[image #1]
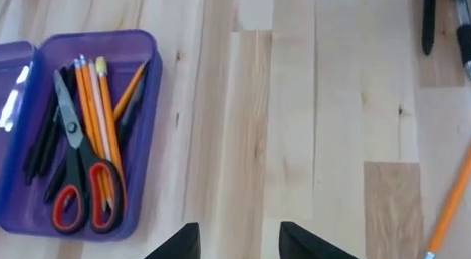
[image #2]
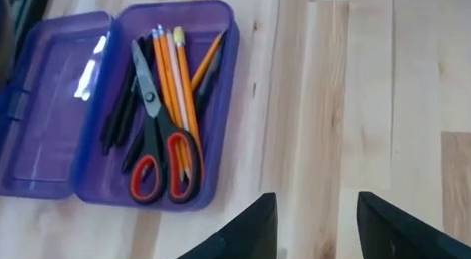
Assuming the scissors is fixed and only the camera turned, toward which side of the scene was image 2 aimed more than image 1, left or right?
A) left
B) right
A) left
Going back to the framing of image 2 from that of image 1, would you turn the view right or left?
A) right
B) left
B) left
